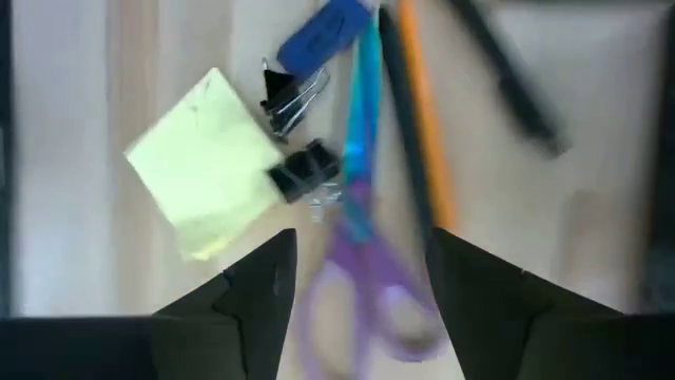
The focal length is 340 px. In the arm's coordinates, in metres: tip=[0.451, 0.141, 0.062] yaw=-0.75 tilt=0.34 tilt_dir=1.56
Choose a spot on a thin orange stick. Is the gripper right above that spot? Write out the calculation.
Thin orange stick: pixel (423, 126)
Spot straight below the gripper: (389, 209)
Error right in the image: about 0.016 m
Error up in the image: about 0.043 m
Image right, in the arm's axes = (cos(yaw), sin(yaw)) = (cos(-0.75), sin(-0.75)) = (0.732, -0.682)
Image up, in the arm's axes = (-sin(yaw), cos(yaw)) = (0.682, 0.732)
Move = error right * image right + error up * image up = 0.016 * (0.732, -0.682) + 0.043 * (0.682, 0.732) = (0.041, 0.021) m
Target = tip + move = (0.451, 0.141) + (0.041, 0.021) = (0.492, 0.162) m
Length of the move = sqrt(0.041^2 + 0.021^2) = 0.046 m
Lined up (within 0.02 m)? 0.046 >= 0.02, so no
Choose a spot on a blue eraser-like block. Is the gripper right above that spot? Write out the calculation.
Blue eraser-like block: pixel (321, 31)
Spot straight below the gripper: (389, 209)
Error right in the image: about -0.033 m
Error up in the image: about 0.088 m
Image right, in the arm's axes = (cos(yaw), sin(yaw)) = (cos(-0.75), sin(-0.75)) = (0.732, -0.682)
Image up, in the arm's axes = (-sin(yaw), cos(yaw)) = (0.682, 0.732)
Move = error right * image right + error up * image up = -0.033 * (0.732, -0.682) + 0.088 * (0.682, 0.732) = (0.036, 0.087) m
Target = tip + move = (0.451, 0.141) + (0.036, 0.087) = (0.487, 0.228) m
Length of the move = sqrt(0.036^2 + 0.087^2) = 0.094 m
Lined up (within 0.02 m)? 0.094 >= 0.02, so no
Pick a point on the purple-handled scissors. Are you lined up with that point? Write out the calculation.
Purple-handled scissors: pixel (359, 228)
Spot straight below the gripper: (389, 209)
Error right in the image: about -0.016 m
Error up in the image: about -0.011 m
Image right, in the arm's axes = (cos(yaw), sin(yaw)) = (cos(-0.75), sin(-0.75)) = (0.732, -0.682)
Image up, in the arm's axes = (-sin(yaw), cos(yaw)) = (0.682, 0.732)
Move = error right * image right + error up * image up = -0.016 * (0.732, -0.682) + (-0.011) * (0.682, 0.732) = (-0.019, 0.003) m
Target = tip + move = (0.451, 0.141) + (-0.019, 0.003) = (0.432, 0.144) m
Length of the move = sqrt((-0.019)^2 + 0.003^2) = 0.019 m
Lined up (within 0.02 m)? 0.019 < 0.02, so yes
